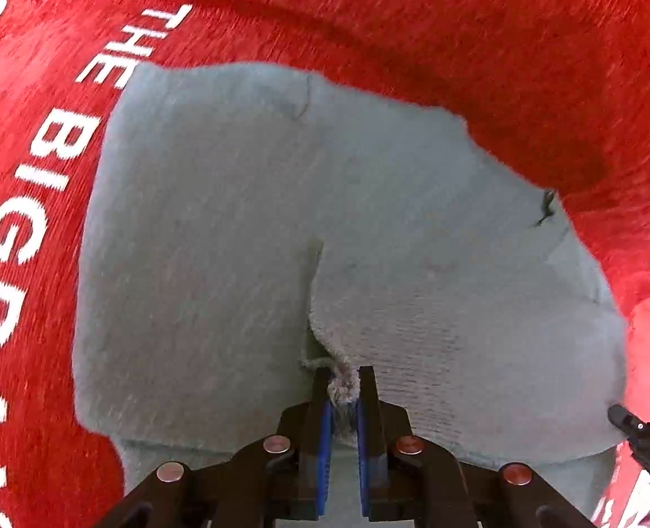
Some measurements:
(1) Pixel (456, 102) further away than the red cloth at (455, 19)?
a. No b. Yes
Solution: b. Yes
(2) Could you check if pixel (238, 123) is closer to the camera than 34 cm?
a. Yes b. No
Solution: a. Yes
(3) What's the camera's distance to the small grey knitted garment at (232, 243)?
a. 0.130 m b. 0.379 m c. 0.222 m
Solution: a. 0.130 m
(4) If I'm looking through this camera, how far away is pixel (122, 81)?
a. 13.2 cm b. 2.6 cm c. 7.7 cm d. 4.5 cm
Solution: a. 13.2 cm
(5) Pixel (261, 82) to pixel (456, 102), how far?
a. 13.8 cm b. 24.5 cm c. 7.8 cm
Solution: a. 13.8 cm
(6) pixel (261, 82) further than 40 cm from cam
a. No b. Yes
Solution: a. No
